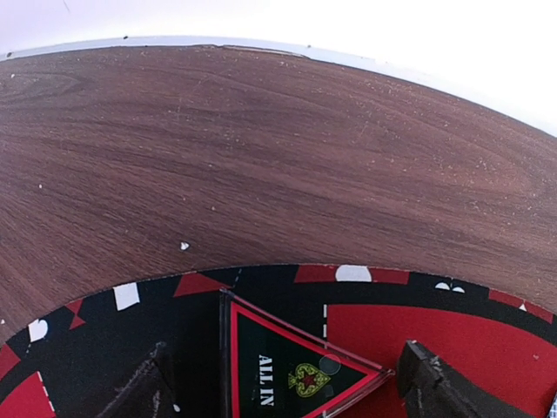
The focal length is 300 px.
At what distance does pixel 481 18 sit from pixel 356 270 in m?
0.17

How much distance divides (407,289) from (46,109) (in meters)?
0.27

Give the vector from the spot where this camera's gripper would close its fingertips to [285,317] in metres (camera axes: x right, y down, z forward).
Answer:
(0.000, -0.013, 0.013)

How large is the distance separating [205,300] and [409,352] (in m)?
0.08

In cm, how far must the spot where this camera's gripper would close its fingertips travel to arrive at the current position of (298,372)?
0.6

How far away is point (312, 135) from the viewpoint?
0.476ft

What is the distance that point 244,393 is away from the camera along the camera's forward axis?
0.09 metres

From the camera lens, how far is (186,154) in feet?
0.47

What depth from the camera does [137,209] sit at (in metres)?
0.13

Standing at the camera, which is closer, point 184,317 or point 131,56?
point 184,317

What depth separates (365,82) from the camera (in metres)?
0.16

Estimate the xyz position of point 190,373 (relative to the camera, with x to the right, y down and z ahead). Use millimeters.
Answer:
(-35, 63, 96)

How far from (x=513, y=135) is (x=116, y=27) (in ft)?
1.10

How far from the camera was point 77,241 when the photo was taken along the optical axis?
0.12 meters

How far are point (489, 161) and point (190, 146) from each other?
0.539 feet

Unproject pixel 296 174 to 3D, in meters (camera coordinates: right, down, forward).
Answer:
(0.006, -0.015, 0.135)

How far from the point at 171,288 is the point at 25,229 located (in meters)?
0.11

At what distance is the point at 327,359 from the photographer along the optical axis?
0.10 m

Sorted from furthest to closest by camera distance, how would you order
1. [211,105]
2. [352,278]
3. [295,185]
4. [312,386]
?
[211,105], [295,185], [352,278], [312,386]

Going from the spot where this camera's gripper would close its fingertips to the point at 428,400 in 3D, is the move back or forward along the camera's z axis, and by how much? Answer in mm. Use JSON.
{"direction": "back", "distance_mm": 20}

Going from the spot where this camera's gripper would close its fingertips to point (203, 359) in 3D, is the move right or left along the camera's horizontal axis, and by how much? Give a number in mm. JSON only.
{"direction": "left", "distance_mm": 32}

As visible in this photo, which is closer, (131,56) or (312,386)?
(312,386)

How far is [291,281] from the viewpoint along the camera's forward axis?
0.11 m

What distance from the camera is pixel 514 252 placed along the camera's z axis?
4.48 inches

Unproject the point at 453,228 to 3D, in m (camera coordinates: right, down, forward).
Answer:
(0.079, 0.010, 0.121)

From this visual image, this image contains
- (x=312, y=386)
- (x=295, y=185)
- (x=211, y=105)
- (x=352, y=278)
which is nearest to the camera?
(x=312, y=386)

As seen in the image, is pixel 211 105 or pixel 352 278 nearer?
pixel 352 278
